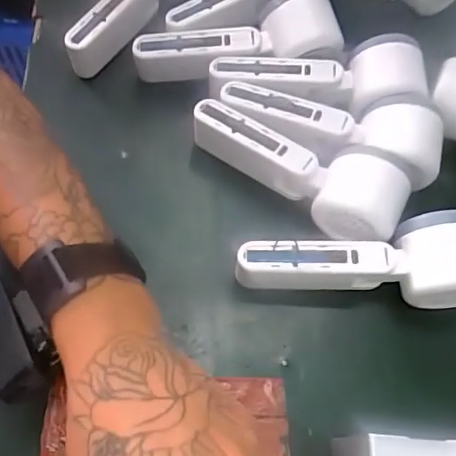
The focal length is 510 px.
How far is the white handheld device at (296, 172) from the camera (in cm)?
38.1
